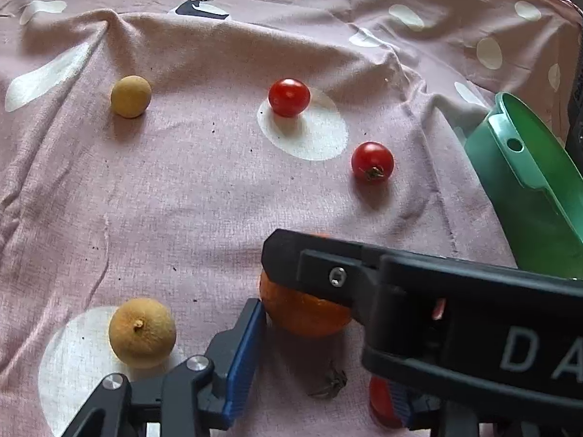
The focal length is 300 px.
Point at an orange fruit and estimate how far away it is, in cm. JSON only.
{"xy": [303, 314], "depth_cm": 10.3}
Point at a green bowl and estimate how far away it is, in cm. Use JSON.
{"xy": [535, 187], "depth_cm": 15.5}
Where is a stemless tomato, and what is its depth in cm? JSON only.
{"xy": [289, 95], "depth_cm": 18.2}
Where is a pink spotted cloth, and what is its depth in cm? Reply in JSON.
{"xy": [71, 209], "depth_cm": 10.2}
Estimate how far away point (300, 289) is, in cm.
8.6
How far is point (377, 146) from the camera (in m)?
0.18
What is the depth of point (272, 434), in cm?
9.8
